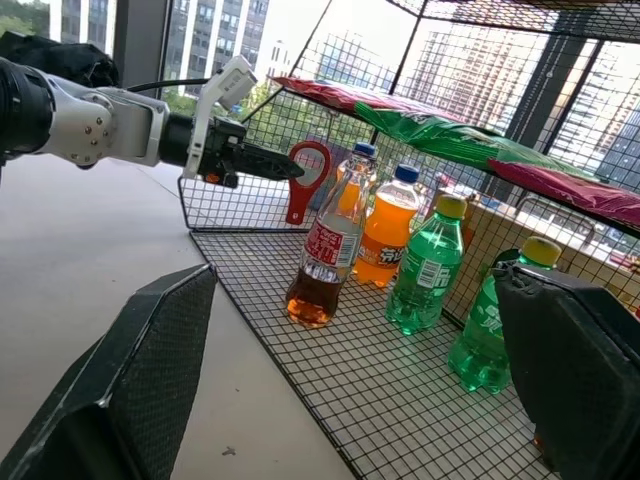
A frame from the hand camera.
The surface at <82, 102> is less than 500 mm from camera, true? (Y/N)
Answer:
Y
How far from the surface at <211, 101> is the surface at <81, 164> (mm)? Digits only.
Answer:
117
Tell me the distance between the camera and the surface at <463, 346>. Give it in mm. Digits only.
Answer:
356
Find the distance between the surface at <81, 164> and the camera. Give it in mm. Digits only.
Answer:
310
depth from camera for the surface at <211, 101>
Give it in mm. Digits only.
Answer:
342
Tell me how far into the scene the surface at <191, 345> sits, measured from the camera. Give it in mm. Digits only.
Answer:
85
